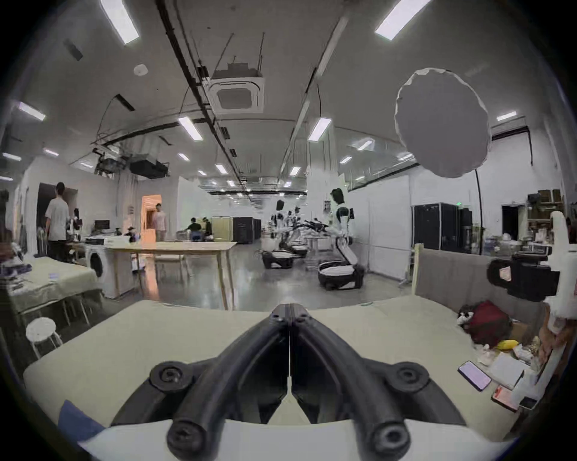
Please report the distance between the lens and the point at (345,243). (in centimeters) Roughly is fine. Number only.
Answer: 251
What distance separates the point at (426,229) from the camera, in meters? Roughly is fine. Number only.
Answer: 3.31
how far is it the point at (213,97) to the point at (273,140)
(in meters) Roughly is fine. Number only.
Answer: 5.27
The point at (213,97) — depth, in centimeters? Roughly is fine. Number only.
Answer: 224
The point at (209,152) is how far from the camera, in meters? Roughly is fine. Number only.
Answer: 7.22
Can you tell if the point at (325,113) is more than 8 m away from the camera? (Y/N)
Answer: N
